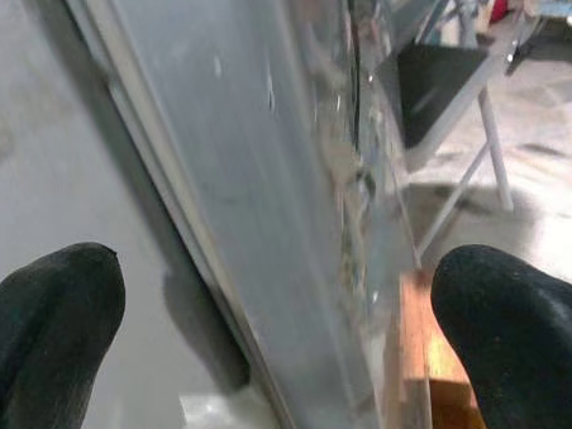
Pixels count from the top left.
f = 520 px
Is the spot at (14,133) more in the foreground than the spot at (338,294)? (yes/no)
Yes
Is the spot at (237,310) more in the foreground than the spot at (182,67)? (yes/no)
No
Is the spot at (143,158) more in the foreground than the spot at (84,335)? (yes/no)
No
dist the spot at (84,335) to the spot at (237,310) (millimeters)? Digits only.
43
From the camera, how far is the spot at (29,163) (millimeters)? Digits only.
101
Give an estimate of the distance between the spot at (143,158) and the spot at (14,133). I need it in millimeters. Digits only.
25
